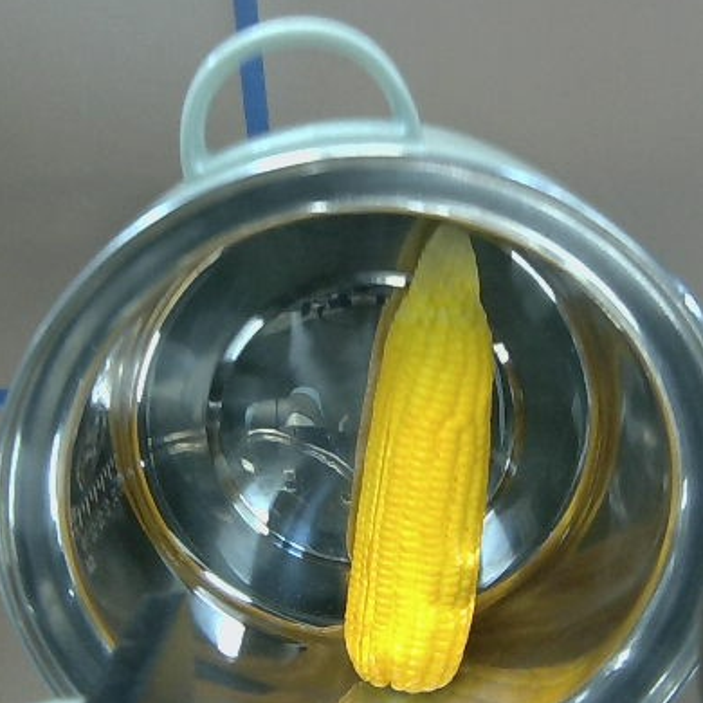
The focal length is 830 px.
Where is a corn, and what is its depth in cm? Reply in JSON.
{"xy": [422, 473], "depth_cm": 30.1}
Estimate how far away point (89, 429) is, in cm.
28.5
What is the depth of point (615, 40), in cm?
35.9
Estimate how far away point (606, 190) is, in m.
0.37
